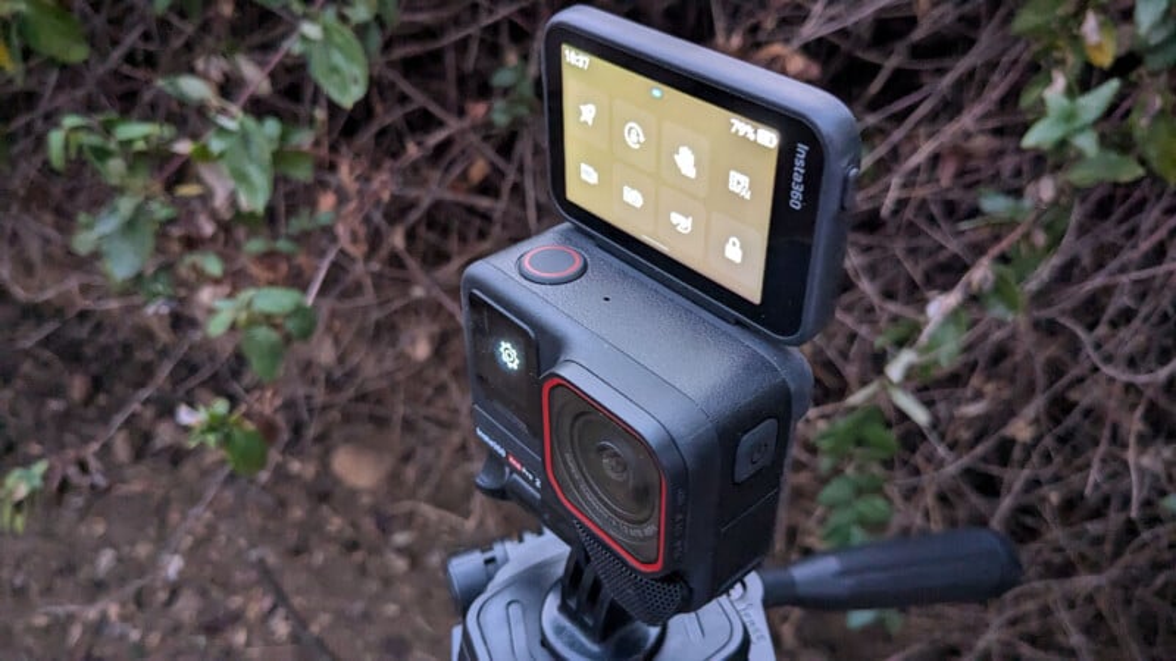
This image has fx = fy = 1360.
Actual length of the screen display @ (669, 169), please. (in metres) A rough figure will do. about 0.06 metres
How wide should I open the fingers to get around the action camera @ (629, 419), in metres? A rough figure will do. about 0.06 metres
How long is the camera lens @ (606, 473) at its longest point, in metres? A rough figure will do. about 0.04 metres
